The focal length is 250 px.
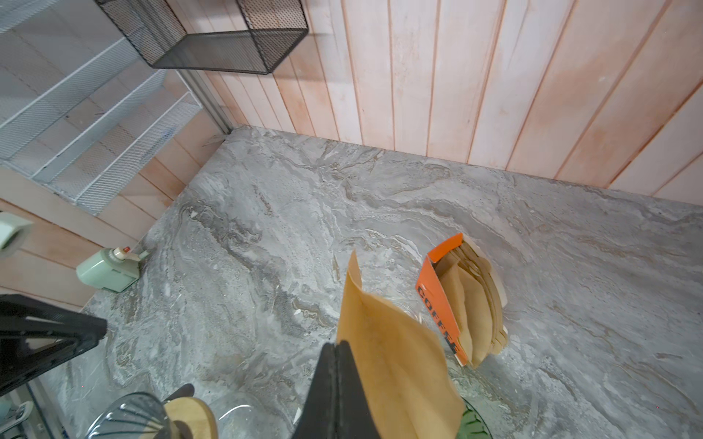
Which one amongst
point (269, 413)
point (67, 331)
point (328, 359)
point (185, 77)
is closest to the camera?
point (328, 359)

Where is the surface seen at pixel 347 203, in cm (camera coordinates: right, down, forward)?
(2.5, -2.3, 51.0)

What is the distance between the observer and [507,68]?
0.338 m

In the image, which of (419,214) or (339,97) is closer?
(419,214)

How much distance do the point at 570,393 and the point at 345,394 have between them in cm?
38.0

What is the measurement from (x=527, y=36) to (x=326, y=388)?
42.1 cm

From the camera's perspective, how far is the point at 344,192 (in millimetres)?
527

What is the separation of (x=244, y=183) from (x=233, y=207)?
2.73 inches

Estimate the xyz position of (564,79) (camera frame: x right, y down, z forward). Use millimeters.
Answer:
(297, -163, 317)

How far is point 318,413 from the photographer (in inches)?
2.45

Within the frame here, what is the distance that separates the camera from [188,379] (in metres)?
0.412

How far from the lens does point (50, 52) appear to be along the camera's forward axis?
46.5 centimetres

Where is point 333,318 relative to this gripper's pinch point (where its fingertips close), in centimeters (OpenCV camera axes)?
(-0.1, 10.7, 30.5)

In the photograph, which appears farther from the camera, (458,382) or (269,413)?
(269,413)

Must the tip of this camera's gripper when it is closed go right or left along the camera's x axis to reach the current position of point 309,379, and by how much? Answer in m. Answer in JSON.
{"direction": "left", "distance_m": 0.036}

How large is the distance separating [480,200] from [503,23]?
24.3cm

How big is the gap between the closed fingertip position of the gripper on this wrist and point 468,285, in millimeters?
241

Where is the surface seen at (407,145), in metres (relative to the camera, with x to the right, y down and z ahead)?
(0.154, -0.138, 0.521)

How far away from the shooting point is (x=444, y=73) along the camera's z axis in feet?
1.255

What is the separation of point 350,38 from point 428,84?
15.1 cm

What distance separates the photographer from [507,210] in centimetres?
41.2

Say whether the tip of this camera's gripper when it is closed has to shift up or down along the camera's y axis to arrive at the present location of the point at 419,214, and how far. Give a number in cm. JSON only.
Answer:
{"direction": "up", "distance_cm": 5.1}

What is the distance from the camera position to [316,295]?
0.426 metres

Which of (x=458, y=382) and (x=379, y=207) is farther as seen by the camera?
(x=379, y=207)

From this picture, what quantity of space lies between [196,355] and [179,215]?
13.53 inches

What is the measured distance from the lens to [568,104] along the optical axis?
0.335m

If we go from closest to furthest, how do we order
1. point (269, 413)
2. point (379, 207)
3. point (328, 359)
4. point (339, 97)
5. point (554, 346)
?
point (328, 359), point (554, 346), point (269, 413), point (379, 207), point (339, 97)
